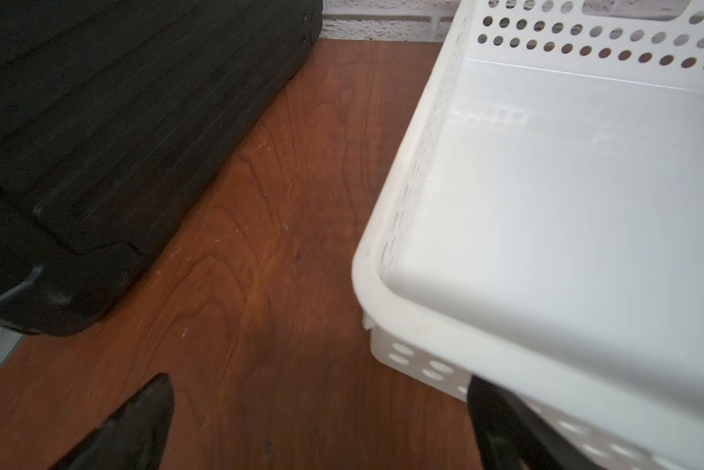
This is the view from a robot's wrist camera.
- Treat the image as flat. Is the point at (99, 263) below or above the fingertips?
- above
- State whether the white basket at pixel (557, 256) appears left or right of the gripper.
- right
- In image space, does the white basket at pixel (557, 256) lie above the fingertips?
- yes
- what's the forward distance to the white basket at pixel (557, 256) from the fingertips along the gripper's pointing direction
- roughly 9.0 cm
